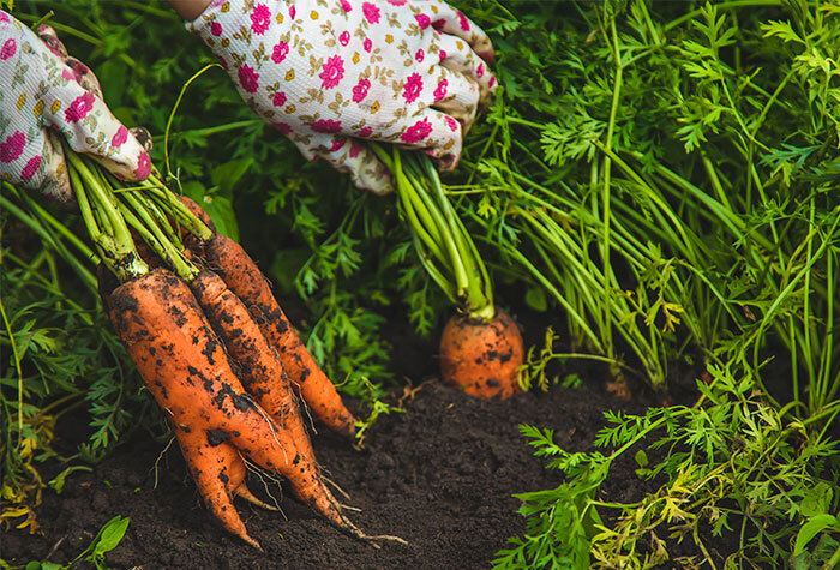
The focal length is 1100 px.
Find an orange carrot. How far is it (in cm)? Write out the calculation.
Pixel: (208, 387)
Opposite edges: (121, 286), (364, 538)
Size in pixels = sqrt((364 - 121)^2 + (538 - 286)^2) = 350 px
Actual size: about 17.6 cm
Distance = focal length * actual size / size in pixels = 1100 * 17.6 / 350 = 55.3 cm
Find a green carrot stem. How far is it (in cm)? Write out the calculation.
Pixel: (108, 214)
Opposite edges: (66, 145), (133, 277)
Size in pixels = sqrt((133 - 66)^2 + (277 - 145)^2) = 148 px
Actual size: about 7.3 cm
Distance = focal length * actual size / size in pixels = 1100 * 7.3 / 148 = 54.3 cm
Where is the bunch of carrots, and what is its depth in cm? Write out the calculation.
Pixel: (209, 342)
Opposite edges: (65, 148), (375, 544)
Size in pixels = sqrt((375 - 65)^2 + (544 - 148)^2) = 503 px
Actual size: about 25.7 cm
Distance = focal length * actual size / size in pixels = 1100 * 25.7 / 503 = 56.2 cm
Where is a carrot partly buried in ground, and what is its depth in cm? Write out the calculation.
Pixel: (462, 280)
Opposite edges: (405, 153), (503, 397)
Size in pixels = sqrt((503 - 405)^2 + (397 - 153)^2) = 263 px
Actual size: about 15.8 cm
Distance = focal length * actual size / size in pixels = 1100 * 15.8 / 263 = 66.1 cm
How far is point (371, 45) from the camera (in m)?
0.59
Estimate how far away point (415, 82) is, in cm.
61.8
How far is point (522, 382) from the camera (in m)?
0.67
